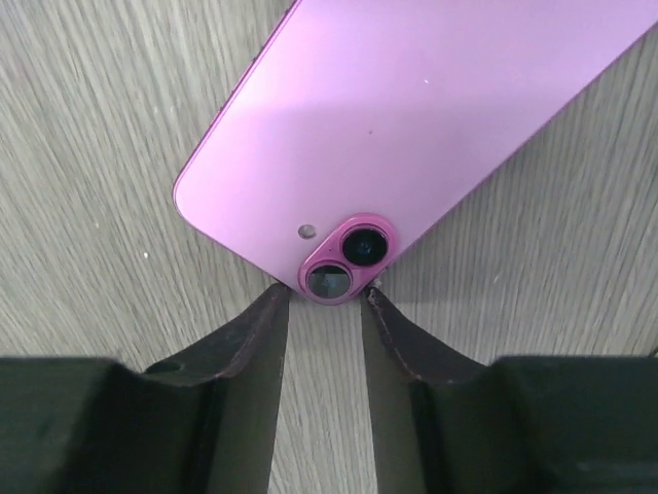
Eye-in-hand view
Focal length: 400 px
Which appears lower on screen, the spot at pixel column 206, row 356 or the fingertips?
The spot at pixel column 206, row 356 is lower in the shot.
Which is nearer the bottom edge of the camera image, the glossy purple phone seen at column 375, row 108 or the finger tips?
The finger tips are closer to the bottom edge than the glossy purple phone seen at column 375, row 108.
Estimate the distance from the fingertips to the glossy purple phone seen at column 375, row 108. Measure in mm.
My estimate: 72 millimetres.
